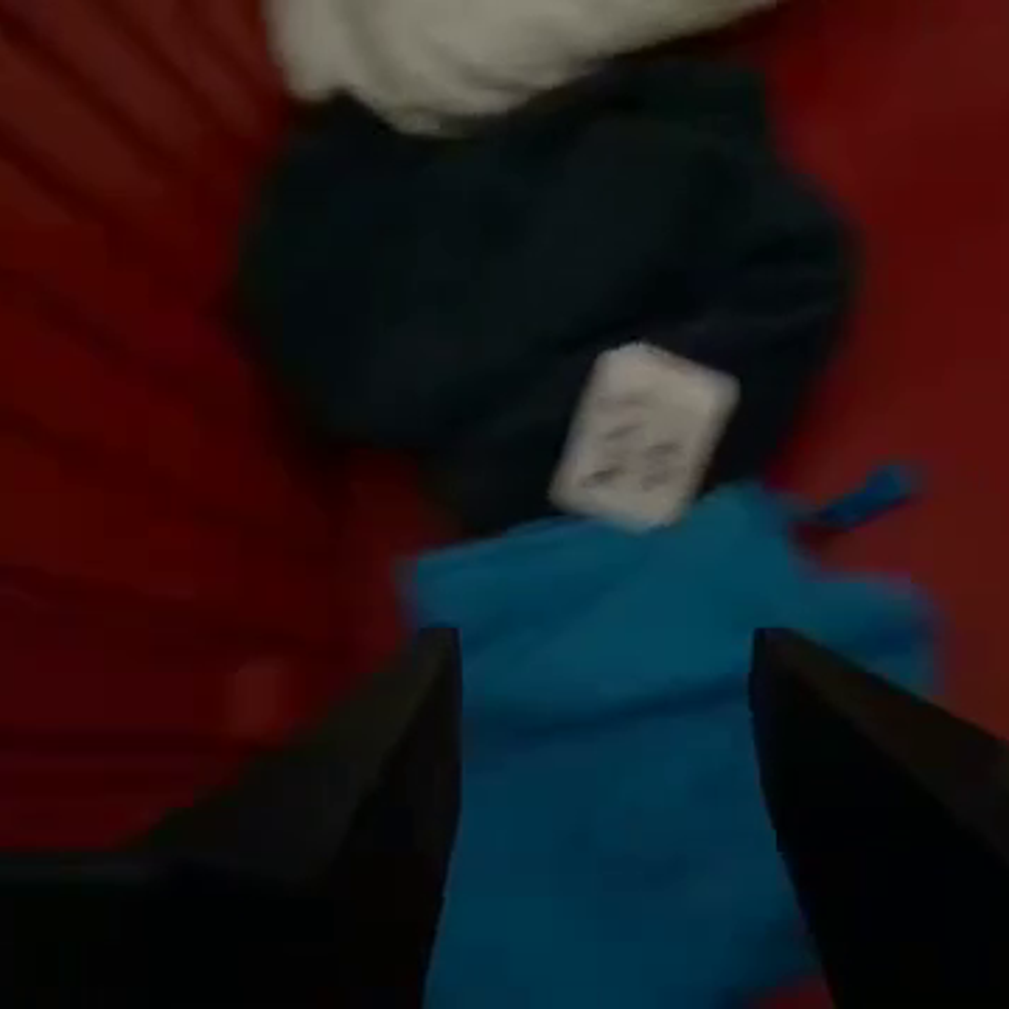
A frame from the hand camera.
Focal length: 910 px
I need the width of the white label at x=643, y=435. about 43 mm
